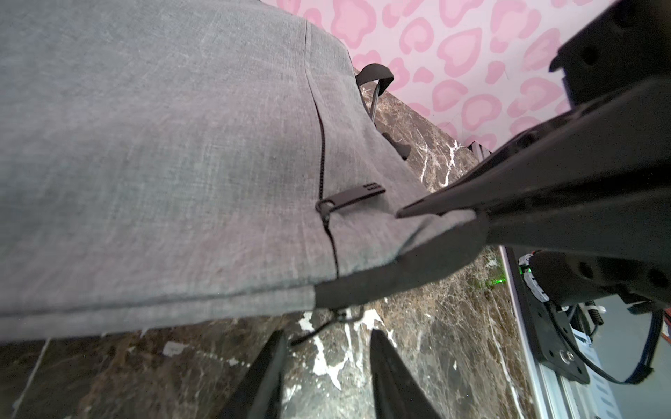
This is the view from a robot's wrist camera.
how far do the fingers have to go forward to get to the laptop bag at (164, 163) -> About 2.3 centimeters.
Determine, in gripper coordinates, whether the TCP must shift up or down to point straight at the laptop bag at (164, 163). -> Up.
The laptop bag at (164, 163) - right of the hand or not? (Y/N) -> N.
